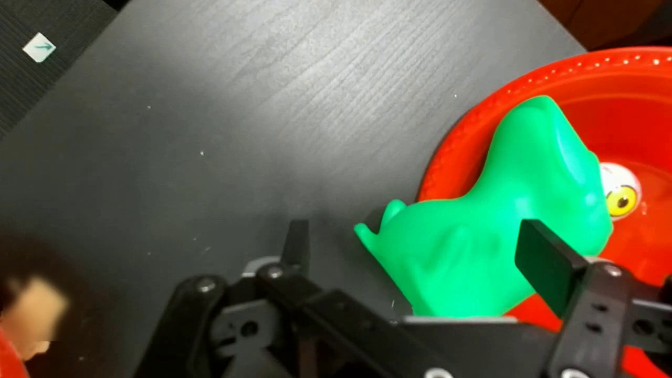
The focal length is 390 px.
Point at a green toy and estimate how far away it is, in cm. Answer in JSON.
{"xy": [488, 230], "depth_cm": 19.2}
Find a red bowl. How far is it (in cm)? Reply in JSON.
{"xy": [630, 121], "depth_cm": 20.6}
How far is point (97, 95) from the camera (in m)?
0.214
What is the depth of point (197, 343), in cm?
8.6
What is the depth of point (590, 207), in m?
0.180
